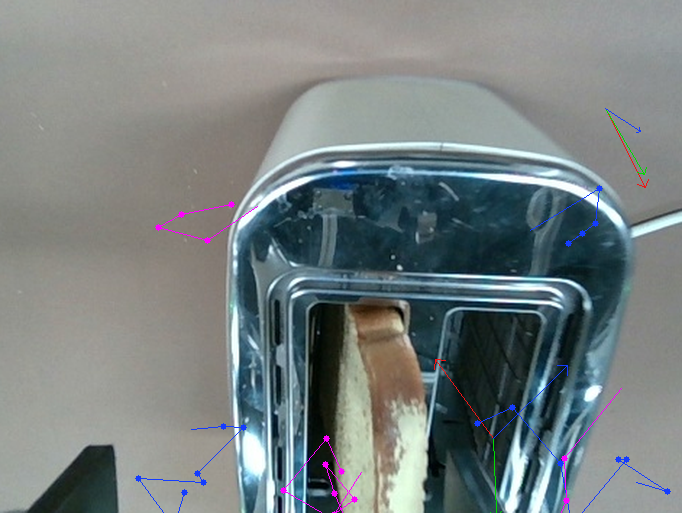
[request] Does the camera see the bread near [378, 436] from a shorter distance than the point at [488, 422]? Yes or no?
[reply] Yes
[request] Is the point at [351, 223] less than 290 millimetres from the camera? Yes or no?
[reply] Yes
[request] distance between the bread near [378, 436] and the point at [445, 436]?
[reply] In the real scene, the bread near [378, 436] and the point at [445, 436] are separated by 128 millimetres, point to point.
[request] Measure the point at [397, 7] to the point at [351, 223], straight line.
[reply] The segment joining the point at [397, 7] and the point at [351, 223] has a length of 193 millimetres.
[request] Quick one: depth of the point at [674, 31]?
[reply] Along the camera's viewing axis, the point at [674, 31] is 333 millimetres out.
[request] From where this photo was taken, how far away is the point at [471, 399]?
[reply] The estimated depth of the point at [471, 399] from the camera is 312 millimetres.
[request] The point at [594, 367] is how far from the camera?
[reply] From where the picture was taken, the point at [594, 367] is about 221 millimetres away.
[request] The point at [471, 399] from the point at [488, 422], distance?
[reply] The point at [488, 422] lies at a distance from the point at [471, 399] of about 33 millimetres.
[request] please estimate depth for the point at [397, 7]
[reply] From where the picture was taken, the point at [397, 7] is about 329 millimetres away.
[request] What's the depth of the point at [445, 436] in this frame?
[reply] The image puts the point at [445, 436] at a depth of 303 millimetres.
